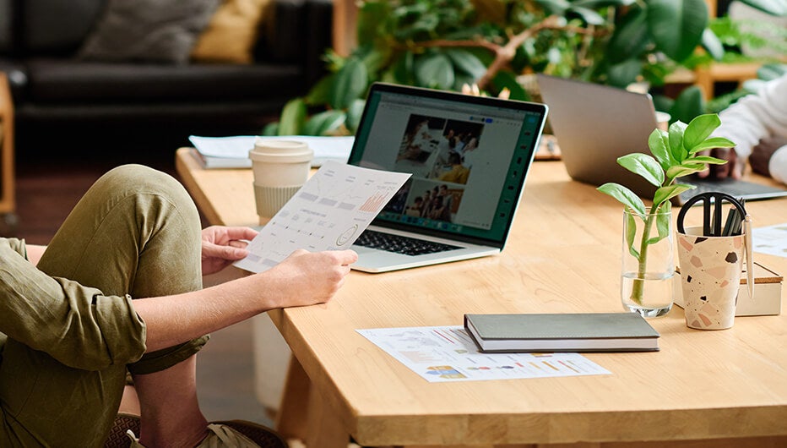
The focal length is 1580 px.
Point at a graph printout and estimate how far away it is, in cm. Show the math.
Pixel: (468, 359)
Opposite edges: (359, 331), (607, 372)
Size in pixels = √((607 - 359)² + (372 - 331)²) = 251 px
Real size ≈ 28.0 cm
Depth = focal length · real size / size in pixels = 1580 · 28.0 / 251 = 176.3 cm
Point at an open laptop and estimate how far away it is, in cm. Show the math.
Pixel: (444, 172)
Opposite edges: (382, 270), (491, 98)
Size in pixels = √((491 - 382)² + (270 - 98)²) = 204 px
Real size ≈ 28.7 cm
Depth = focal length · real size / size in pixels = 1580 · 28.7 / 204 = 222.3 cm
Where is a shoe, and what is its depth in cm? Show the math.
Pixel: (212, 439)
Opposite edges: (131, 439), (256, 444)
Size in pixels = √((256 - 131)² + (444 - 439)²) = 125 px
Real size ≈ 16.0 cm
Depth = focal length · real size / size in pixels = 1580 · 16.0 / 125 = 202.2 cm
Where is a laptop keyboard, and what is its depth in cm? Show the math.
Pixel: (400, 243)
Opposite edges: (355, 240), (459, 248)
Size in pixels = √((459 - 355)² + (248 - 240)²) = 104 px
Real size ≈ 14.4 cm
Depth = focal length · real size / size in pixels = 1580 · 14.4 / 104 = 218.8 cm
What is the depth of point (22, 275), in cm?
181.2
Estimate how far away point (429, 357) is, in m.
1.754
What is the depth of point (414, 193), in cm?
224.7
